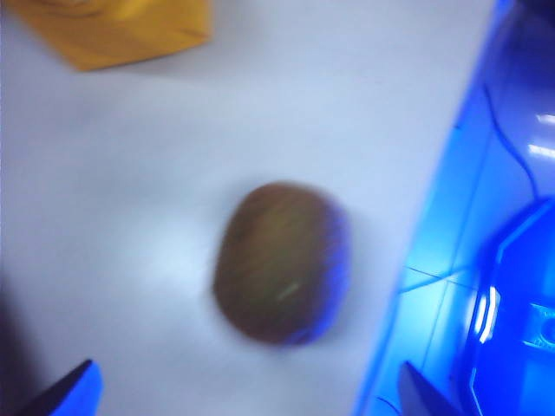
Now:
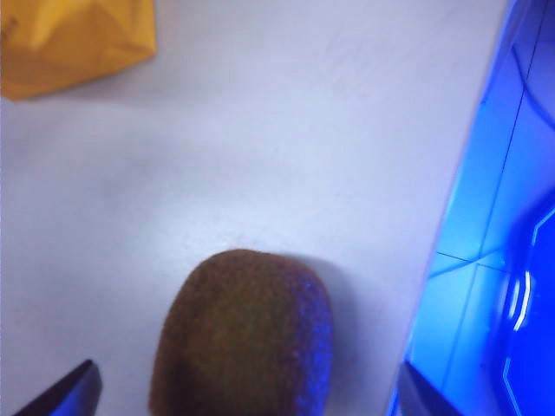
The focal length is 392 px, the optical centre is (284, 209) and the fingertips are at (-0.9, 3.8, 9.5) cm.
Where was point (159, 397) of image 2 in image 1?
[218, 282]
